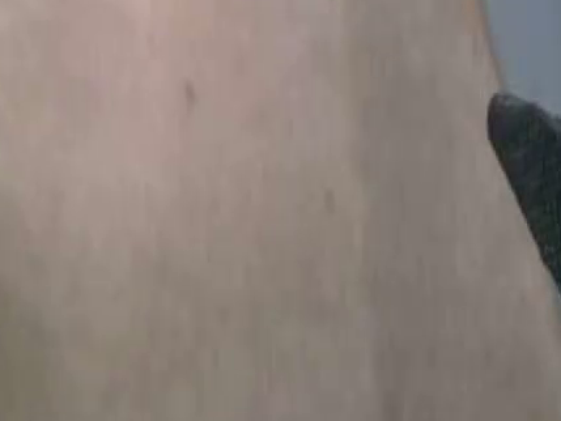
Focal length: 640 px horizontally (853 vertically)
Is it the case that the spot at <103, 34> is closer to the camera than the spot at <126, 330>? Return a boolean.
Answer: false
how far away is the spot at <360, 353> from the camera in this shot
Answer: 41.4 centimeters
The spot at <338, 345> is how far from the spot at <149, 16>?
Answer: 29.0 centimeters
What distance is the spot at <338, 345> from the camera at?
Answer: 41.3 centimeters
distance camera the spot at <340, 207>
Answer: 47.2 centimeters
Give the depth of the spot at <149, 16> relative to the camera.
Answer: 56.5 centimeters
How far is the spot at <296, 114> from where the picture was taken?
Answer: 51.9 centimeters
How distant is the spot at <340, 207> from the spot at <126, 330>?
Answer: 16.8 centimeters
